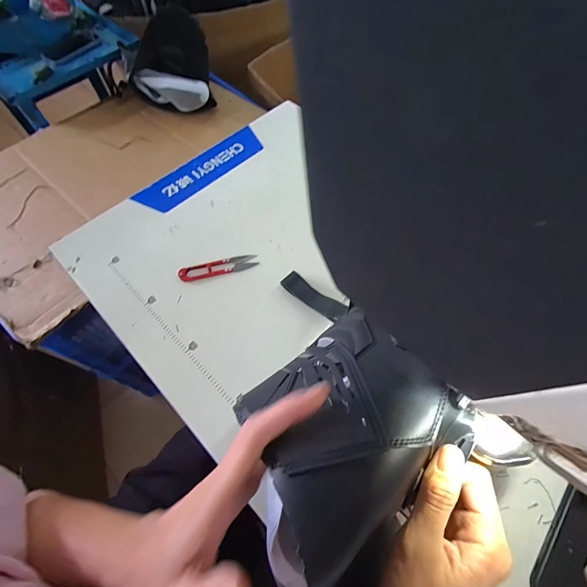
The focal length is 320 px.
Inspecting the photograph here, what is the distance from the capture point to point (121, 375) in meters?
0.925

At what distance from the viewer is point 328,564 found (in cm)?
15.7

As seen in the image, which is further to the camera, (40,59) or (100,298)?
(40,59)

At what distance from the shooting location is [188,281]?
48.4 cm

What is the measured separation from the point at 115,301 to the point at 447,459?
0.488 metres

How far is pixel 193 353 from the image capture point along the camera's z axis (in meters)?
0.441

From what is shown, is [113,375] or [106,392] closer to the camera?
[113,375]

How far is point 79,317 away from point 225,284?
39.5 centimetres

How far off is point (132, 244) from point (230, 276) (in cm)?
16.6

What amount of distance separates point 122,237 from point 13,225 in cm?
38.0

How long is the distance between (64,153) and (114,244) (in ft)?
1.365

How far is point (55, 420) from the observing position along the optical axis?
0.818 meters

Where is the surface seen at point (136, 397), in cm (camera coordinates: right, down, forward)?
(-57.7, 38.2, 117.6)

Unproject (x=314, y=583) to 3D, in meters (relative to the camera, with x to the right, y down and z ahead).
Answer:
(0.010, 0.139, 0.153)

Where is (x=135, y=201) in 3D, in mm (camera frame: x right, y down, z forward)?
(-272, -159, 550)

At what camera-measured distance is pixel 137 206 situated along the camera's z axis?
54.2 cm

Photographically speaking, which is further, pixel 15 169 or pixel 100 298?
pixel 15 169

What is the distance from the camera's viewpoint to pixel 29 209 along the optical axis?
721mm

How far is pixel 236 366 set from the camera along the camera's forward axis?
0.487 m

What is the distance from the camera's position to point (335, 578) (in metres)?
0.156

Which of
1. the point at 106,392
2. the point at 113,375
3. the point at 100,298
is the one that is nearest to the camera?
the point at 100,298

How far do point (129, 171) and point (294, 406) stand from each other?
2.833ft

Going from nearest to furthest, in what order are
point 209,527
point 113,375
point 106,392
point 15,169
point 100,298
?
point 209,527 → point 100,298 → point 15,169 → point 113,375 → point 106,392
